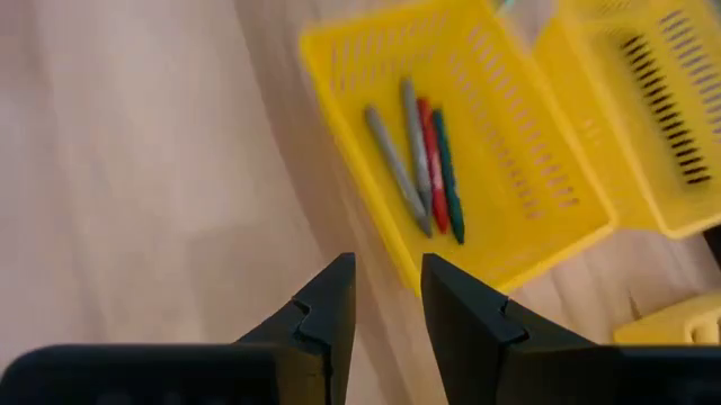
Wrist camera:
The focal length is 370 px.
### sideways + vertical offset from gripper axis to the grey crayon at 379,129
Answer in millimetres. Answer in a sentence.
Shift 1 mm right and 20 mm up.

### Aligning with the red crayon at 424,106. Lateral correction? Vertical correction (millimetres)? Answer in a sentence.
Shift it 30 mm right and 33 mm up.

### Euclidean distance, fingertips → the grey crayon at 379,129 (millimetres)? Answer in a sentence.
It measures 130 mm.

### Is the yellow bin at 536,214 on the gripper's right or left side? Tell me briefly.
Right, judging by the image.

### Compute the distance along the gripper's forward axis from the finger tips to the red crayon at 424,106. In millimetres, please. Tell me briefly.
About 144 mm along the axis.

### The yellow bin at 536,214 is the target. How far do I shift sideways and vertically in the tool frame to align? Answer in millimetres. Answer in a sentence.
Move 91 mm right and 22 mm down.

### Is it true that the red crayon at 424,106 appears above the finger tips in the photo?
Yes.

